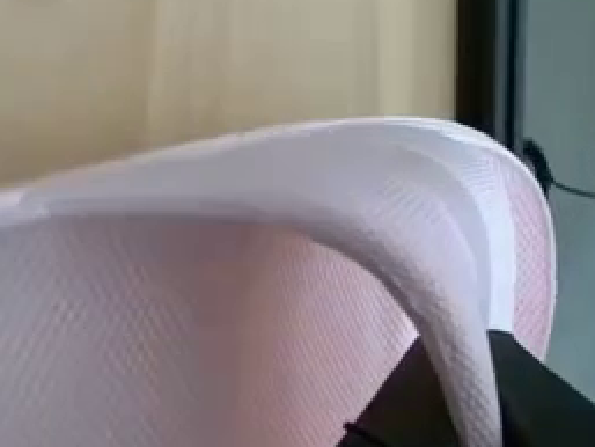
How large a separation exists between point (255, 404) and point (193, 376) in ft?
0.05

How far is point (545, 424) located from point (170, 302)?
81 millimetres

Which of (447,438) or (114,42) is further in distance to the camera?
(114,42)

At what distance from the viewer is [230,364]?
0.483 feet

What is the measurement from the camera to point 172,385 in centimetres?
14.3

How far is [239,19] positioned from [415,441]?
14.0 cm

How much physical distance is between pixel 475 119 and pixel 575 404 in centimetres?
22.1

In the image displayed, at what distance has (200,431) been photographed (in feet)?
0.49

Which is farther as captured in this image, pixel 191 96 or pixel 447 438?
pixel 191 96

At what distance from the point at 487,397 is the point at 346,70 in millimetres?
156

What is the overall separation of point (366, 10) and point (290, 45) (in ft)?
0.13

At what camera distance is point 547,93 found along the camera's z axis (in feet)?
5.66

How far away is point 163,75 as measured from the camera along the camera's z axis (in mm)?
175

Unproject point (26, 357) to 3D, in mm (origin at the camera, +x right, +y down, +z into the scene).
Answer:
(-44, 22, 129)

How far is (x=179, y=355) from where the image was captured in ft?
0.47

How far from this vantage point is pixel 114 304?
13.2 centimetres

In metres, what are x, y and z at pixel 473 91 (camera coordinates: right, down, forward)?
(0.069, -0.051, 0.285)

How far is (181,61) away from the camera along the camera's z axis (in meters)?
0.18

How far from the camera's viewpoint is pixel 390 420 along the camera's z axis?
0.07 m

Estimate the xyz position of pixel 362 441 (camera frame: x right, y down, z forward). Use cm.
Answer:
(0.6, 2.1, 7.1)
